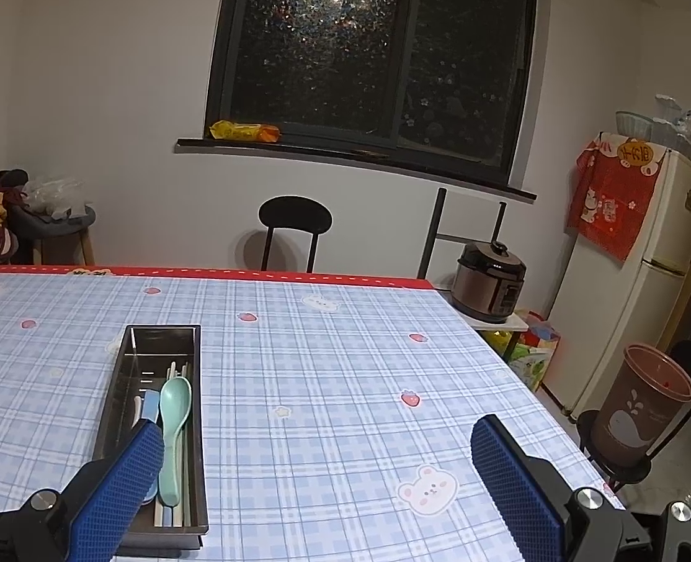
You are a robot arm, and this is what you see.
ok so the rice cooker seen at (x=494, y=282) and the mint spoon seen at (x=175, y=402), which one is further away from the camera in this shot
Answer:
The rice cooker, I'd say.
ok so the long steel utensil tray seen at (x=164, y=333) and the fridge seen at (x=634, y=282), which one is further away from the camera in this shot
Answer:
The fridge, I'd say.
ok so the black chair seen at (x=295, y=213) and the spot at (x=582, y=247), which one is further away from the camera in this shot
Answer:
The spot at (x=582, y=247), I'd say.
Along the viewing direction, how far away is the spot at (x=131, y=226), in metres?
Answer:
1.276 m.
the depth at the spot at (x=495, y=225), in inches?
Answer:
Around 67.0 in.
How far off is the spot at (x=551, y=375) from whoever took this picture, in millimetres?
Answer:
It's 1782 mm away.
